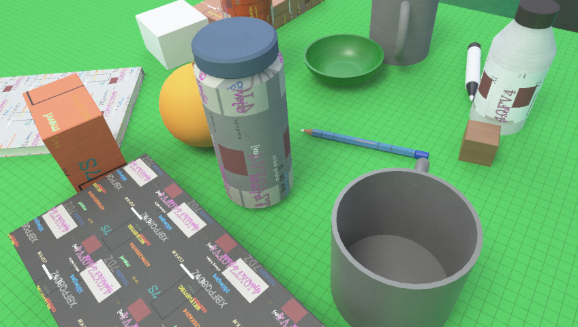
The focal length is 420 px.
I'd like to know the distance between the jar at pixel (245,107) and the bottle at pixel (516,67).
Options: 10.2 cm | 24.0 cm | 36.7 cm | 15.7 cm
24.0 cm
I'd like to know the distance between the pencil at pixel (367,144) and the mug at pixel (416,29).
Options: 16.0 cm | 22.8 cm | 32.6 cm
16.0 cm
I'd like to know the distance between the spot at (295,11) and the spot at (350,261).
Options: 80.0 cm | 24.7 cm | 13.7 cm | 44.5 cm
44.5 cm
I'd like to know the distance between the spot at (231,195) and the spot at (56,278).
Options: 9.2 cm | 14.2 cm
14.2 cm
I'd like to know the distance between the spot at (391,72) and the spot at (422,131).
Options: 4.8 cm | 10.5 cm | 2.2 cm | 23.1 cm
10.5 cm
